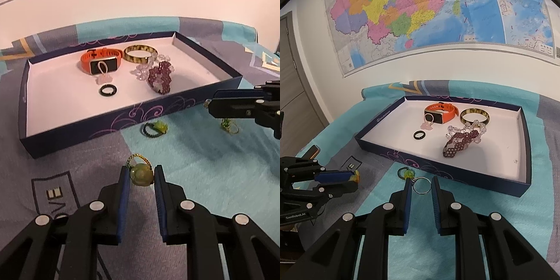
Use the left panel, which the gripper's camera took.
Check whether the patterned cloth at x=212, y=171 lies at a greater depth than the round green pendant at x=141, y=177.
(A) No
(B) Yes
B

I need to know which is nearer the camera, the point at x=62, y=85 or the point at x=38, y=145.
(A) the point at x=38, y=145
(B) the point at x=62, y=85
A

Of the two, the point at x=100, y=152 and the point at x=229, y=97, which one is farther back?
(A) the point at x=100, y=152
(B) the point at x=229, y=97
A

Please identify which of the point at x=123, y=246 and the point at x=77, y=140 is nearest the camera.
(A) the point at x=123, y=246
(B) the point at x=77, y=140
A

Judge whether the dark blue tray at x=69, y=139 lies more than 8 centimeters away from the camera.
(A) No
(B) Yes
B

How far off is the point at x=2, y=79 from whoever took this picture?
(A) 14.7 centimeters
(B) 24.5 centimeters
B

What's the as-the-crow-flies distance from the dark blue tray at x=69, y=139 to the patterned cloth at x=212, y=171?
(A) 1.9 centimeters
(B) 3.7 centimeters
(C) 14.3 centimeters
(D) 7.2 centimeters
C

